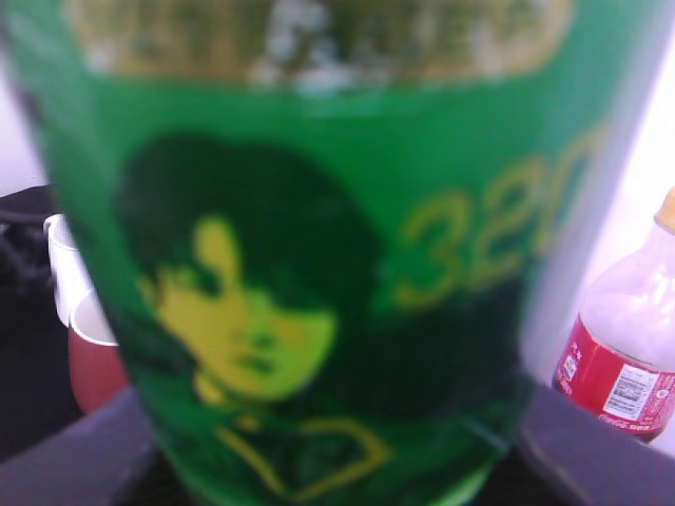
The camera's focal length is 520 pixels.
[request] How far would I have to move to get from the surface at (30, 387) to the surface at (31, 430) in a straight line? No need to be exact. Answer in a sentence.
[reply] They're about 45 millimeters apart.
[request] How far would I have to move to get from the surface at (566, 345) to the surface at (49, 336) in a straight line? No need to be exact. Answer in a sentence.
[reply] They're about 411 millimeters apart.
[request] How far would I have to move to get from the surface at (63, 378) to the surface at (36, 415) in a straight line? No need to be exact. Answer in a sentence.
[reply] They're about 37 millimeters apart.
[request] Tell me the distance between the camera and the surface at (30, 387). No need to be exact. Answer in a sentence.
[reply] Its depth is about 403 millimeters.
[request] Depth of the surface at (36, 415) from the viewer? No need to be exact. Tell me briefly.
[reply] 380 millimeters.
